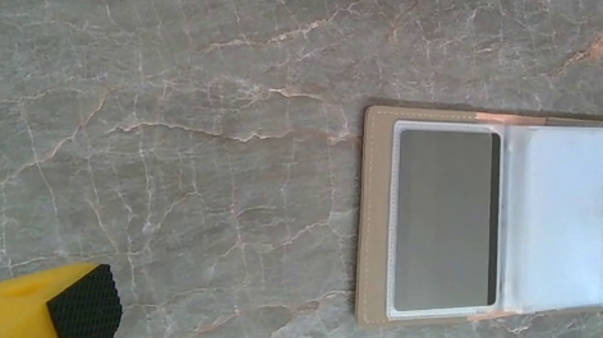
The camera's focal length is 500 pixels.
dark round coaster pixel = dark round coaster not found
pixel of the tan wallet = 496,218
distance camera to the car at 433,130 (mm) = not visible
